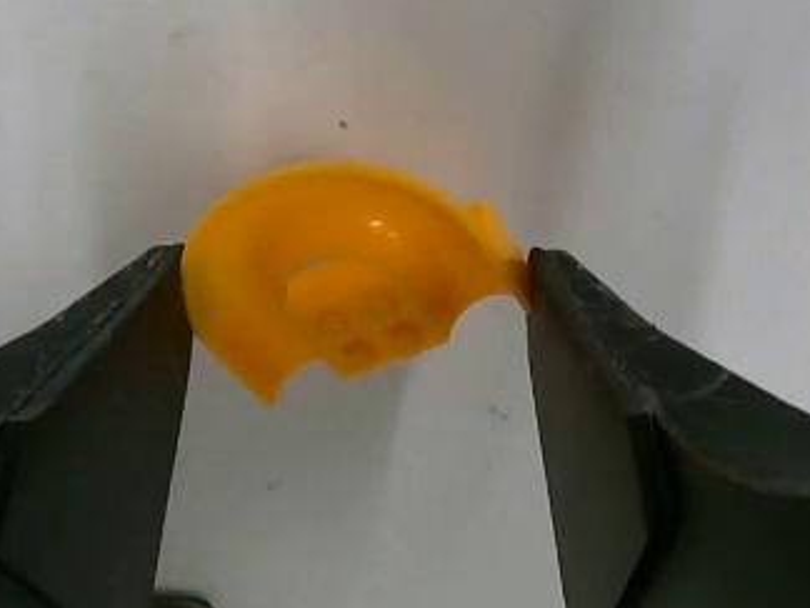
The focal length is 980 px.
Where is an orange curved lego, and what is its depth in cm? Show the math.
Pixel: (341, 263)
Edges: (191, 317), (491, 212)
Apparent size = √((491 − 191)² + (317 − 212)²) = 318 px
Actual size ≈ 4.7 cm
Distance from the camera = focal length × actual size ÷ apparent size = 980 × 4.7 ÷ 318 = 14.5 cm
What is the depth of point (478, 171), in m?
0.166
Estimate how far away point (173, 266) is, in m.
0.139
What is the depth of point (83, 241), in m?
0.165
